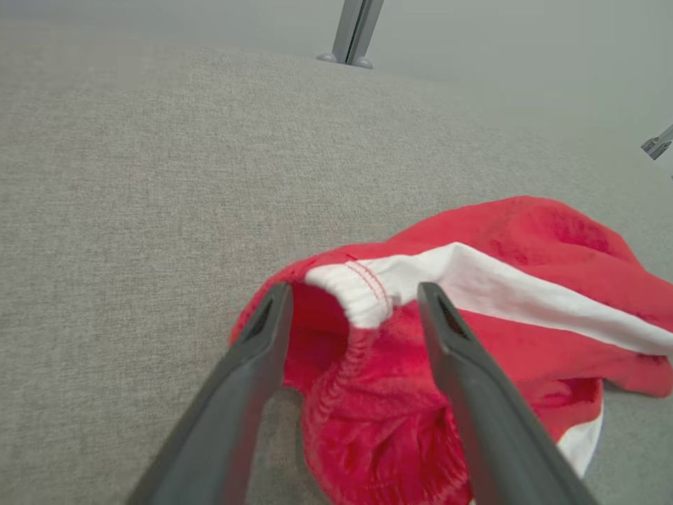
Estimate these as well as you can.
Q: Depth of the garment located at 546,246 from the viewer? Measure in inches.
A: 7.5 in
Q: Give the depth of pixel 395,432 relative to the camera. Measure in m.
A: 0.132 m
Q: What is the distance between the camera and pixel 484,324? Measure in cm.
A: 15.0 cm
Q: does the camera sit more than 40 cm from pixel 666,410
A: no
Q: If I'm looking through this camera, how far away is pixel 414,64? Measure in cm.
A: 67.6 cm
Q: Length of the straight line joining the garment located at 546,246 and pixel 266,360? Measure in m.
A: 0.179 m
